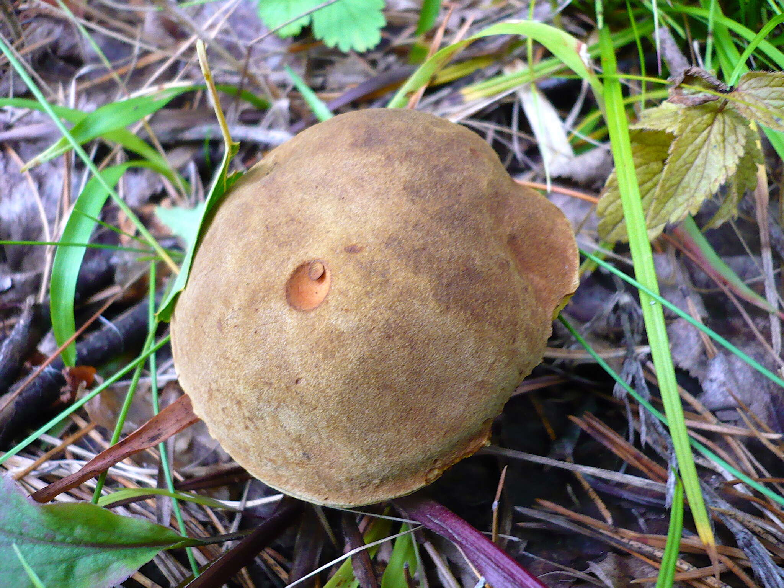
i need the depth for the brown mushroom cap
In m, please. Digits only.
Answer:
0.112
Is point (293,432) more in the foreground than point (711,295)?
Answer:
Yes
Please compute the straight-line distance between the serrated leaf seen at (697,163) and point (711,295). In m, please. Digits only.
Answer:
0.042
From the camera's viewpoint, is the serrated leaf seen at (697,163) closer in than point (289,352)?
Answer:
No
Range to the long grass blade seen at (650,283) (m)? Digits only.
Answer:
0.133
